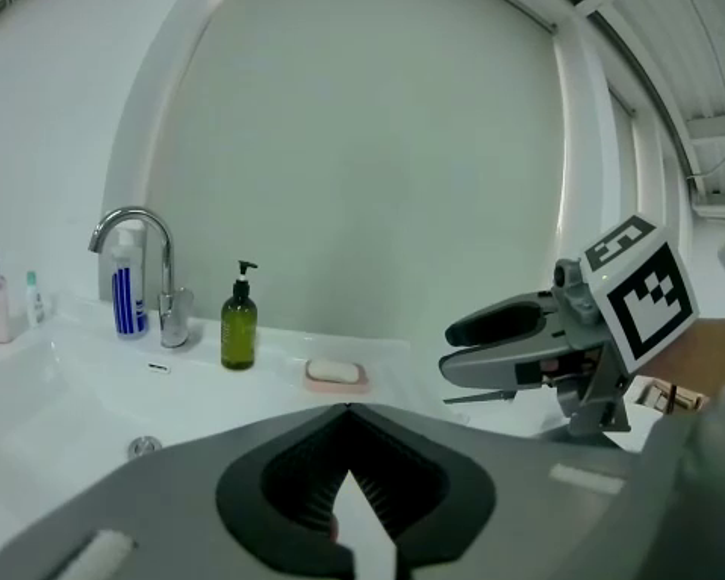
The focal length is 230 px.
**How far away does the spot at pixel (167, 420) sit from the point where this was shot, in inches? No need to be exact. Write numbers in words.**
Twelve inches

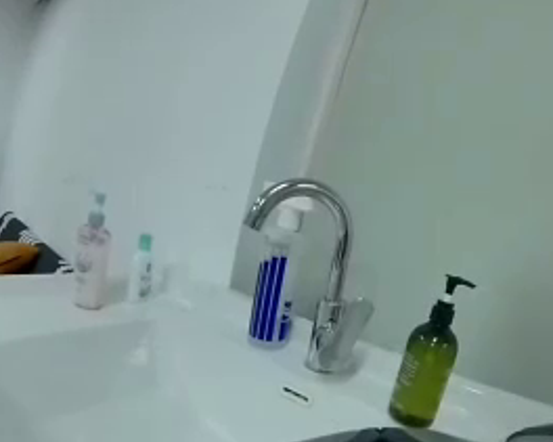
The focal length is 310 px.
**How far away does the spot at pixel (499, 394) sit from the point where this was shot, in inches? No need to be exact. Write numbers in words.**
Twelve inches

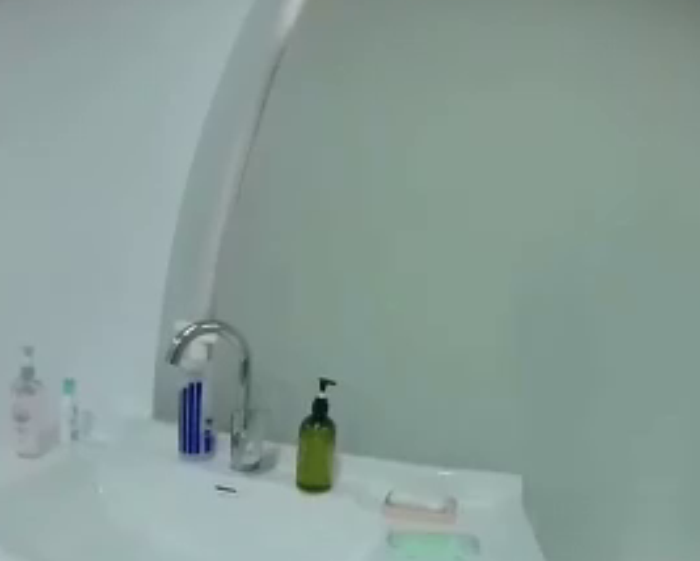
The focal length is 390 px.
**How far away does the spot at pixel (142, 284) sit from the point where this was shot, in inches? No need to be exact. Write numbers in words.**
Thirty-six inches

